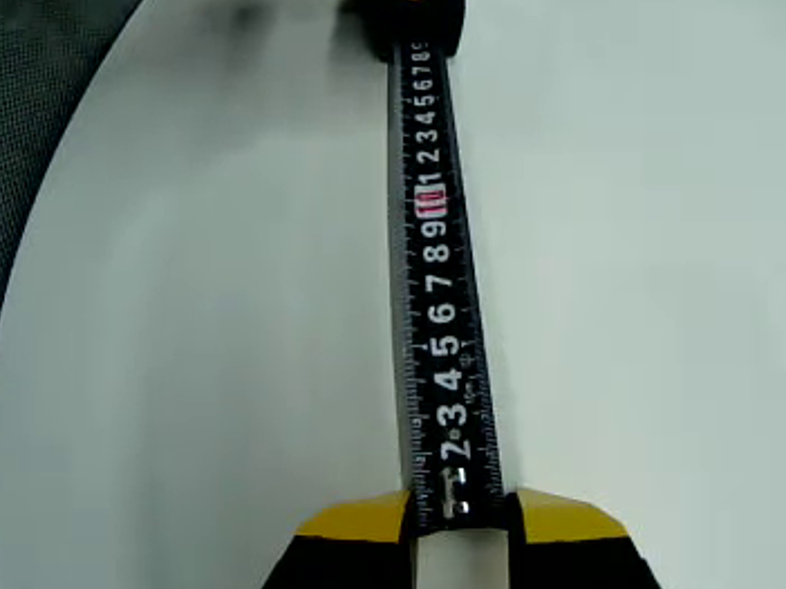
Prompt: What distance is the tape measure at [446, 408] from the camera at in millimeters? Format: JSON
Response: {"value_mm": 125}

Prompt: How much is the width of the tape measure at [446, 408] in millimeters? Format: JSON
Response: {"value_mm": 22}

